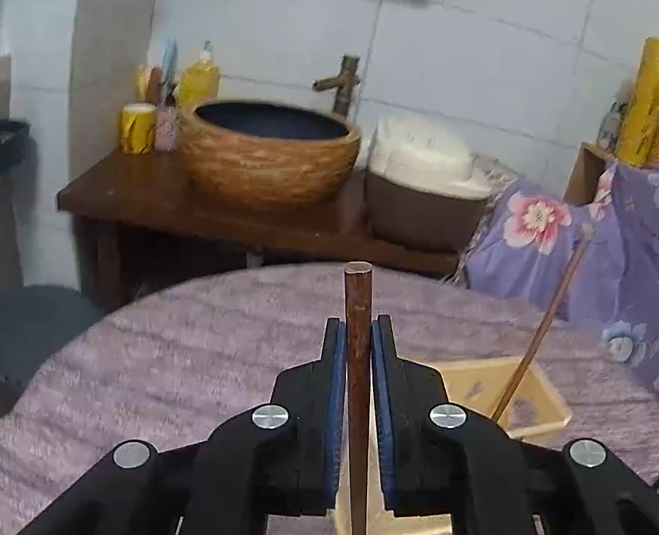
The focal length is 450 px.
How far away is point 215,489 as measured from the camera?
61 mm

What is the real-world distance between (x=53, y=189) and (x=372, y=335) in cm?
93.7

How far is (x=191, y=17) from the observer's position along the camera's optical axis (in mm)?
1003

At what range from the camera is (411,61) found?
1076 mm

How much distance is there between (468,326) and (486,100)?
78.1 cm

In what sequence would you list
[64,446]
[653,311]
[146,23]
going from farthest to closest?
[146,23] → [653,311] → [64,446]

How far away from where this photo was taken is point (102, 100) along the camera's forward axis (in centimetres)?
86.5

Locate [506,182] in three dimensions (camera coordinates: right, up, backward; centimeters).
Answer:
(39.3, 18.3, -93.4)

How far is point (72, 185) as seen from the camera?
0.79 m

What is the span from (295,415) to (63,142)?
906 millimetres

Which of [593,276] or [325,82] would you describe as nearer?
[593,276]

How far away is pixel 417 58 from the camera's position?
106.9 cm

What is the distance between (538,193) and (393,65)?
516 mm

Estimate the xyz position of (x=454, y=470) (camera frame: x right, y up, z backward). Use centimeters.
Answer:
(2.1, -3.6, -7.0)

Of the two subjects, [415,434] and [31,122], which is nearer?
[415,434]

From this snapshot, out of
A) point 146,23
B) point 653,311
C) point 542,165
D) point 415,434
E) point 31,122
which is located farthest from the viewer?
point 542,165

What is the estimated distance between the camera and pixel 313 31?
1033 millimetres

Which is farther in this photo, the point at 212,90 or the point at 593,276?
the point at 212,90

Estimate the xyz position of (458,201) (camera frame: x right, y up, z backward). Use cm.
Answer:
(22.0, 11.1, -74.1)

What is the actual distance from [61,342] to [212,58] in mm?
775

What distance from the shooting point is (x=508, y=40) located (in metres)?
1.04

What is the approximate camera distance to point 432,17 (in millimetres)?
1011

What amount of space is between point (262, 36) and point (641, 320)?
3.799 ft
